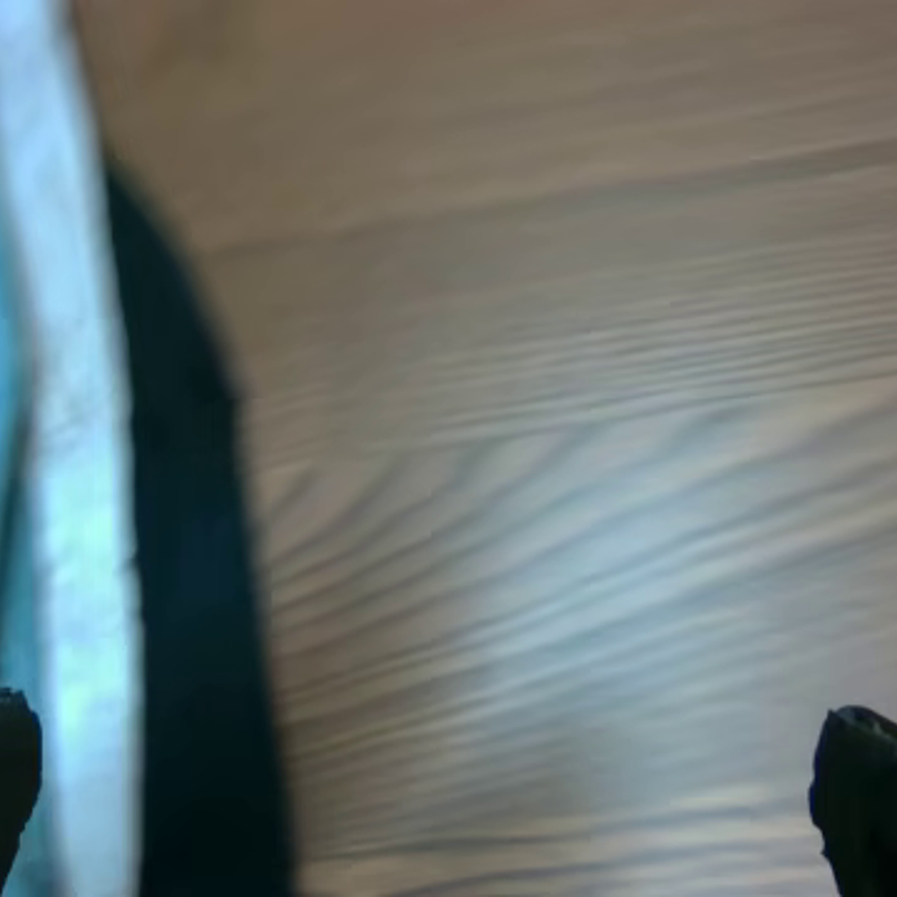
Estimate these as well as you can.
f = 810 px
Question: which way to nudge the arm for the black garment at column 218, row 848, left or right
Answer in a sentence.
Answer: Compared with the jaws, the black garment at column 218, row 848 is off to the left.

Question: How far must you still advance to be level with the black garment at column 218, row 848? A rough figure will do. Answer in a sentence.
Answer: Along the tool axis, the black garment at column 218, row 848 sits beyond the tool tip by 10 cm.

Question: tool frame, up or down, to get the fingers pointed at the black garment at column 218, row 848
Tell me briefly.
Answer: Move down.

